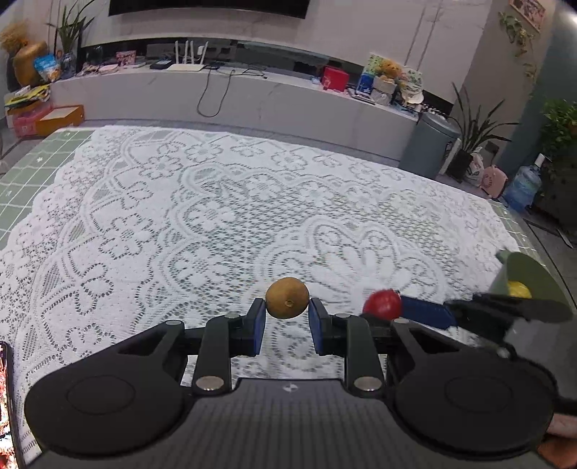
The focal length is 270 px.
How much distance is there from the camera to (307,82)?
1.358m

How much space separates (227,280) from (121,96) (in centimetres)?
159.0

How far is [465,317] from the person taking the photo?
0.151 m

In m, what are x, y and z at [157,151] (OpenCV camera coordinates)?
(-0.210, -0.142, 0.374)

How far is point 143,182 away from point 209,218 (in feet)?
0.389

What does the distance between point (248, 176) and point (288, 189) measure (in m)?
0.059

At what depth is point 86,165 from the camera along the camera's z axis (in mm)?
318

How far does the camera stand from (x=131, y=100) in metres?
1.210

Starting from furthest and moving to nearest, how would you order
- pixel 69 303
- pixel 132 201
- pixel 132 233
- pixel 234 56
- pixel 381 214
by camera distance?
pixel 234 56 > pixel 381 214 > pixel 132 201 > pixel 132 233 > pixel 69 303

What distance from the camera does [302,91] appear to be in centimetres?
128.5

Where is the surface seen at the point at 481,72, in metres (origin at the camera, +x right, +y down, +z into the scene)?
(1.389, -1.221, 1.279)

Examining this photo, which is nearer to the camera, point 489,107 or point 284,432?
point 284,432

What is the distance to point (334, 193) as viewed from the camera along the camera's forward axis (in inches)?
15.13

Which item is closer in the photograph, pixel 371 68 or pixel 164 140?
pixel 164 140

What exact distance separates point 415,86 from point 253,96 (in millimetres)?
1032

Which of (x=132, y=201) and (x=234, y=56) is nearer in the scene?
(x=132, y=201)

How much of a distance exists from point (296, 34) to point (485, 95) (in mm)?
1441

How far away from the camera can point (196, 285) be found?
0.760 ft

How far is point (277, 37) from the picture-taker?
1.250m

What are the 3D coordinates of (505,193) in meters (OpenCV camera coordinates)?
(1.898, -0.425, 1.784)

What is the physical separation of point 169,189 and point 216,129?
1199 millimetres

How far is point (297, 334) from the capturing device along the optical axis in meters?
0.221

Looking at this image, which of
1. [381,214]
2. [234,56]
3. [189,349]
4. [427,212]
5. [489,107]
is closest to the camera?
[189,349]
